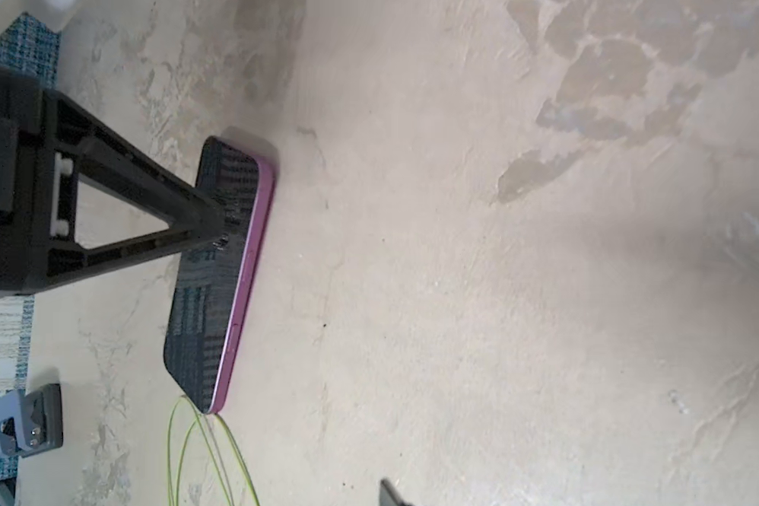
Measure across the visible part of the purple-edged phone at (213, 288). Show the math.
Physical size: about 14.8 cm
Edge pixels: (191, 401), (241, 149)
Size in pixels = sqrt((241 - 191)^2 + (401 - 149)^2) = 257 px
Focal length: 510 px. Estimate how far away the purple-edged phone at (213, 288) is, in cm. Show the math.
Distance from the camera = focal length * physical size / size in pixels = 510 * 14.8 / 257 = 29.4 cm
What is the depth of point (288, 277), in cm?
27.4
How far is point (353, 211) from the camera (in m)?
0.245
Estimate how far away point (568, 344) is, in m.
0.174
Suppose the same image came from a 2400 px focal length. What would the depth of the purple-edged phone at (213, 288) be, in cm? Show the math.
Distance from the camera = focal length * physical size / size in pixels = 2400 * 14.8 / 257 = 138.2 cm
